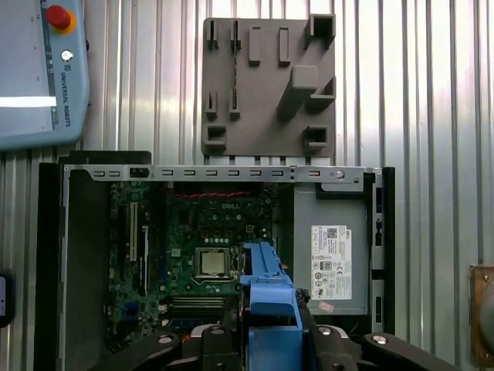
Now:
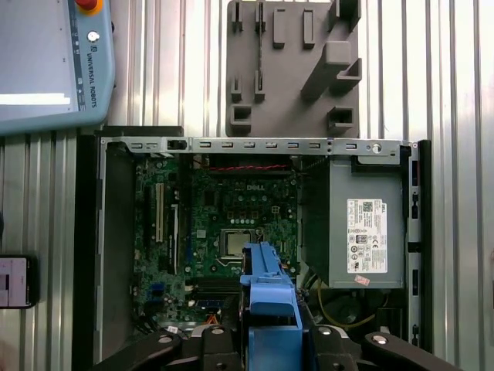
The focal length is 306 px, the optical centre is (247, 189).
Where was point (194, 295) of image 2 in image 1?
[169, 314]
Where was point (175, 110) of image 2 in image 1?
[151, 127]
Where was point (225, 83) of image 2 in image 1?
[201, 101]
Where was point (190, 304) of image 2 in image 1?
[163, 323]
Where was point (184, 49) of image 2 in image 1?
[160, 66]
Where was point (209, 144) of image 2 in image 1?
[171, 172]
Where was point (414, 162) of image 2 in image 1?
[378, 189]
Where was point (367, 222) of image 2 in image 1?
[332, 248]
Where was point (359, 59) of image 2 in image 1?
[333, 78]
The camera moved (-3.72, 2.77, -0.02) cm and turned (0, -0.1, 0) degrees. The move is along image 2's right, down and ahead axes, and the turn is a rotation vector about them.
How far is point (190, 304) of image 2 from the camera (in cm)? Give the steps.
Match in image 1: (163, 323)
Lens distortion: small
Without the rotation = (163, 323) rotated by (0, 0.1, 0) degrees = (164, 323)
Disparity in x = 164 - 190 = -26 px
Pixels from centre = 164 - 247 = -83 px
Depth = (focal length · move right - pixels from centre · move ahead) / disparity = (306 · (-3.72) - (-83) · (-0.02)) / (-26) = (-1138.32 - 1.66) / (-26) = -1139.98 / (-26) = 43.8 cm
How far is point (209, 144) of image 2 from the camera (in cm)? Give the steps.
Match in image 1: (171, 172)
Lens distortion: small
Without the rotation = (171, 172) rotated by (0, 0.1, 0) degrees = (172, 172)
Disparity in x = 172 - 209 = -37 px
Pixels from centre = 172 - 247 = -75 px
Depth = (focal length · move right - pixels from centre · move ahead) / disparity = (306 · (-3.72) - (-75) · (-0.02)) / (-37) = (-1138.32 - 1.5) / (-37) = -1139.82 / (-37) = 30.8 cm
